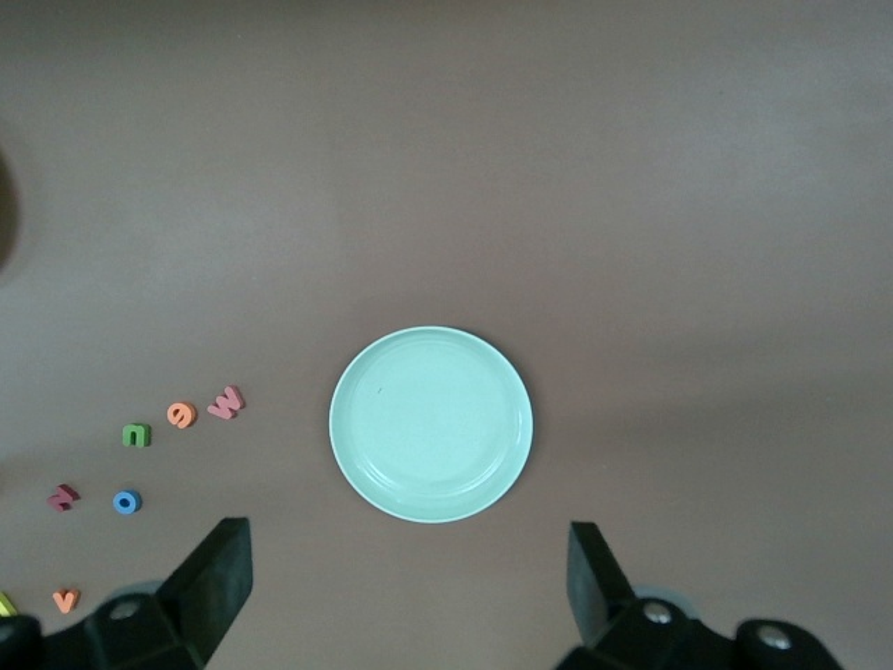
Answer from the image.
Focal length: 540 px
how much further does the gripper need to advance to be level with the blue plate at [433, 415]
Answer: approx. 37.7cm
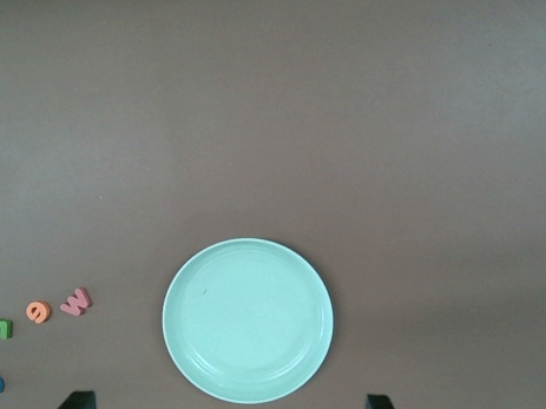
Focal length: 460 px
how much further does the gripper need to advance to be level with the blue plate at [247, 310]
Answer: approx. 37.9cm
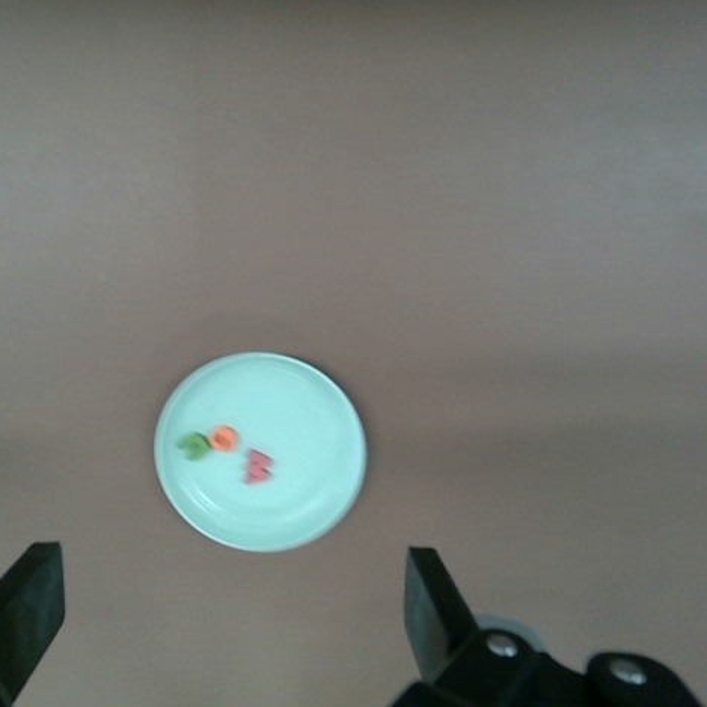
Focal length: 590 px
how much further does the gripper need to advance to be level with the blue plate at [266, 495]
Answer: approx. 40.7cm
